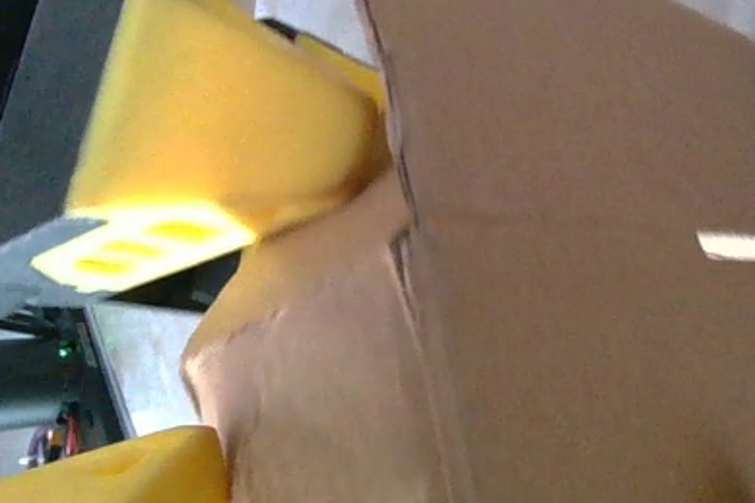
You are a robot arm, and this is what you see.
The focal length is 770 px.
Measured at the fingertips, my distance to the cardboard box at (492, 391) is 22 millimetres.
